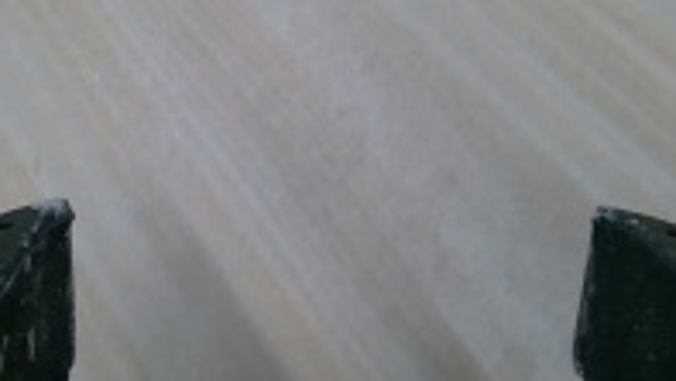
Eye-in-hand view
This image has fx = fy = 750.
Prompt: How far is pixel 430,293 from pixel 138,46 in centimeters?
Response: ~7.9 cm.

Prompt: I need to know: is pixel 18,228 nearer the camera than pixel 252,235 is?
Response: Yes.

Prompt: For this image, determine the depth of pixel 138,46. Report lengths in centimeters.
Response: ~15.5 cm.

